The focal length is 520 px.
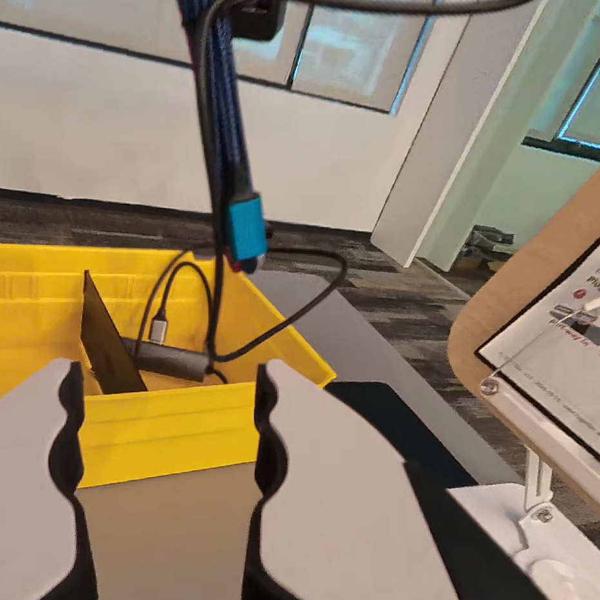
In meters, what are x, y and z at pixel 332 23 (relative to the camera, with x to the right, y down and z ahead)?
(0.091, -1.379, 3.134)

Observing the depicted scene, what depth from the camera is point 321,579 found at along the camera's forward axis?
0.069 meters

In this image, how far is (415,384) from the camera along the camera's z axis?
0.665 meters

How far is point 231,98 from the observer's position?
0.203 meters

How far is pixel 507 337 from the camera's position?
1.353 ft

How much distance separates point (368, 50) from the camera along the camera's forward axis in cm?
330.8

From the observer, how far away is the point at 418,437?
22.24 inches

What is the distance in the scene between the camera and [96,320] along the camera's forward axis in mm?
434

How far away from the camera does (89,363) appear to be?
0.468 metres

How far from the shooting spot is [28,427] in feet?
0.292
